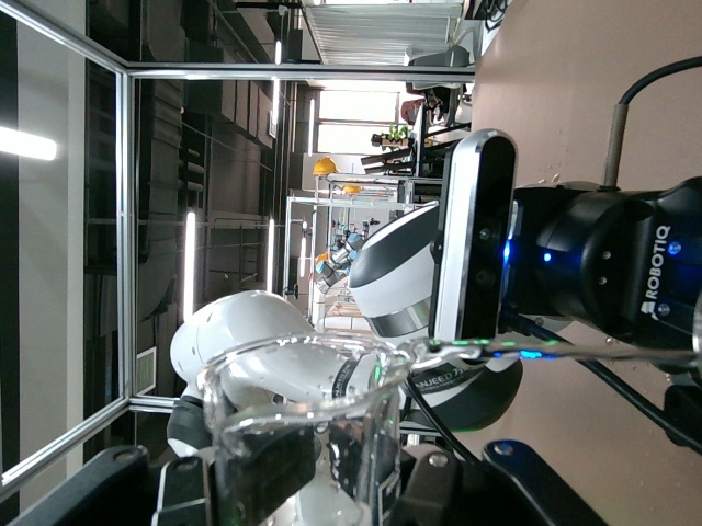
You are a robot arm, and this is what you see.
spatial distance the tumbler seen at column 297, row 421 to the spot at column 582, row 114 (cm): 62.9
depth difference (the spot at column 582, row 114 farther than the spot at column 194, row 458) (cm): 46.0
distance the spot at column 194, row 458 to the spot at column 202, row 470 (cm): 0.8
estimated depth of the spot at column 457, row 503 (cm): 9.5
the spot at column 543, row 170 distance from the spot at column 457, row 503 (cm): 70.9
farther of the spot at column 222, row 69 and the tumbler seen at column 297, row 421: spot at column 222, row 69
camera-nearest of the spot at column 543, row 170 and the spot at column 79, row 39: spot at column 543, row 170
